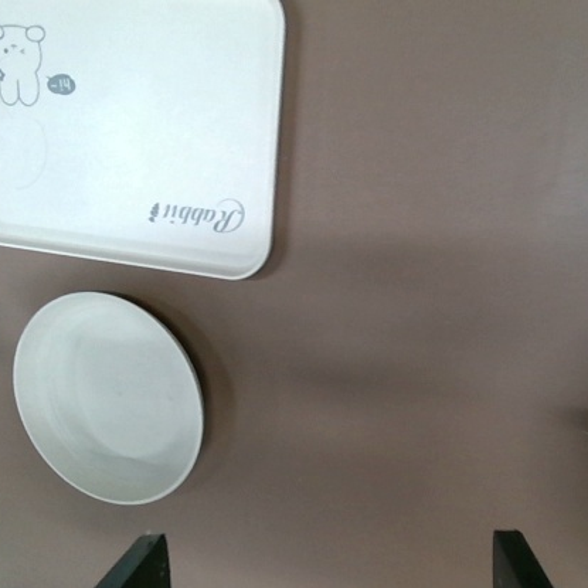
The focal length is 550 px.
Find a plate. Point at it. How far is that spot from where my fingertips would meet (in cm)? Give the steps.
Where the fingertips would meet: pixel (331, 542), depth ~ 16.4 cm
Plate: pixel (106, 388), depth ~ 50.9 cm
Forward = object depth - fingertip depth = 50.9 - 16.4 = 34.5 cm
Right of the fingertips ~ -23.2 cm
Down from the fingertips ~ -1.6 cm
Distance = sqrt(forward**2 + right**2 + down**2) = sqrt(34.5**2 + (-23.2)**2 + (-1.6)**2) = 41.6 cm
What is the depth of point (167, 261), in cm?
46.1
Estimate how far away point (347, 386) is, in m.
0.446
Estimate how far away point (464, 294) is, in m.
0.405
